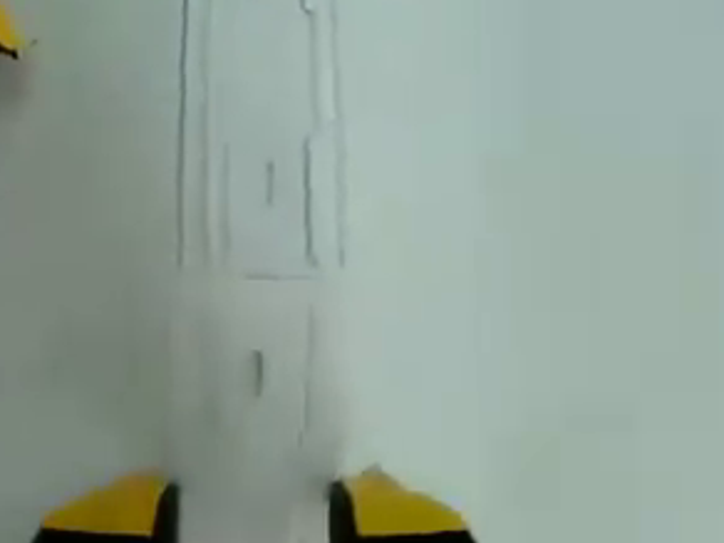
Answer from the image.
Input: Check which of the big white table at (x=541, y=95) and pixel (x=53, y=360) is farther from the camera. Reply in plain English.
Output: From the camera's viewpoint, the farther of the big white table at (x=541, y=95) and pixel (x=53, y=360) is the big white table at (x=541, y=95).
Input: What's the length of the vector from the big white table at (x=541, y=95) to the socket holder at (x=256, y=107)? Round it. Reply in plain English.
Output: Between the big white table at (x=541, y=95) and the socket holder at (x=256, y=107), the distance is 3 in.
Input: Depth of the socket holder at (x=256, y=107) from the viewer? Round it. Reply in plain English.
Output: Looking through the camera, the socket holder at (x=256, y=107) is about 5 in away.
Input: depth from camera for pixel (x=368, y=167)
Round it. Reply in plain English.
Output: From where the picture was taken, pixel (x=368, y=167) is about 5 in away.
